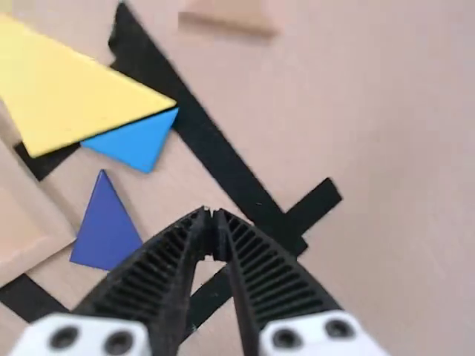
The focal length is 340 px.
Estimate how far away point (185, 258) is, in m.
0.10
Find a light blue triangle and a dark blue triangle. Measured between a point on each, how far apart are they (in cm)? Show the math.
Light blue triangle: pixel (134, 144), depth ≈ 16.2 cm
Dark blue triangle: pixel (107, 235), depth ≈ 16.7 cm
Difference across the image ≈ 4.7 cm
Depth difference = 16.7 - 16.2 = 0.5 cm
Distance = √(difference across the image² + depth difference²) = √(4.7² + 0.5²) = 4.7 cm
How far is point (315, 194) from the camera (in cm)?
19.5
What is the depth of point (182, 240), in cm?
11.3
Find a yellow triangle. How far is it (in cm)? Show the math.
Pixel: (63, 98)
Edge pixels: (39, 155), (88, 57)
Span in the image = √((88 - 39)² + (155 - 57)²) = 110 px
True span ≈ 5.0 cm
Distance from the camera = focal length · true span / span in the image = 340 · 5.0 / 110 = 15.5 cm
